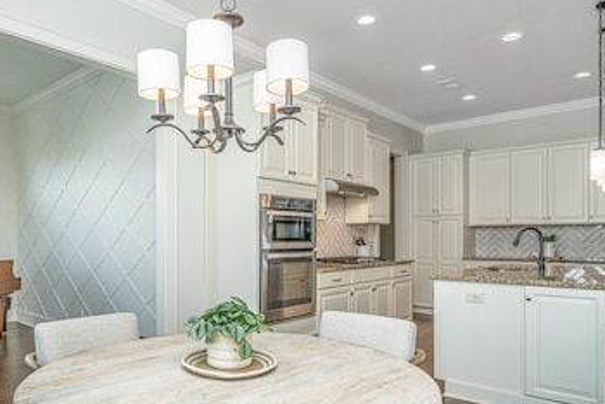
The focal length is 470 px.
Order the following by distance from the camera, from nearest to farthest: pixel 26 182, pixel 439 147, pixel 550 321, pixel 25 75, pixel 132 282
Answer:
pixel 550 321 < pixel 132 282 < pixel 25 75 < pixel 26 182 < pixel 439 147

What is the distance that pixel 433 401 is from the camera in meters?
1.26

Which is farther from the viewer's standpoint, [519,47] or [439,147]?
[439,147]

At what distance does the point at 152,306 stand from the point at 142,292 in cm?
19

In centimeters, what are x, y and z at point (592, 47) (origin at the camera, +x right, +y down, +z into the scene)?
(255, -133, 471)

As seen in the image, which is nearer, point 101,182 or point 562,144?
point 101,182

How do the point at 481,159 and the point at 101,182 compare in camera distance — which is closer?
the point at 101,182

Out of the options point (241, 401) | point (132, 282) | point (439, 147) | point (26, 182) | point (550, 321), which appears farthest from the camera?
point (439, 147)

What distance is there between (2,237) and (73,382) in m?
5.72

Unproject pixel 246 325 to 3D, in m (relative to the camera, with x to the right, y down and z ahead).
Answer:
(-0.18, 0.40, 1.45)

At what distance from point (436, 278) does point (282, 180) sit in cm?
143

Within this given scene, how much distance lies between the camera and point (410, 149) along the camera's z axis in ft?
24.1

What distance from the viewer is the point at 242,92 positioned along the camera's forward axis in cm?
390

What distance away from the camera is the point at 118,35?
3272 millimetres

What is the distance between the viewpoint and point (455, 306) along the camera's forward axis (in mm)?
3371

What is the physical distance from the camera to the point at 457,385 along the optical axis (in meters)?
3.29

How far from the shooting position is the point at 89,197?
4.83 m

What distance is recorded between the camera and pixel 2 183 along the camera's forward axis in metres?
5.99

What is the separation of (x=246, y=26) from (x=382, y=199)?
9.80 feet

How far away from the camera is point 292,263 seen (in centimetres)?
391

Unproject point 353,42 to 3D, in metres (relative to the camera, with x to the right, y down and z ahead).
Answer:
(0.42, -1.38, 4.42)

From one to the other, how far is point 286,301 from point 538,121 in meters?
4.76

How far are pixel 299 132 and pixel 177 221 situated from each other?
1326 mm
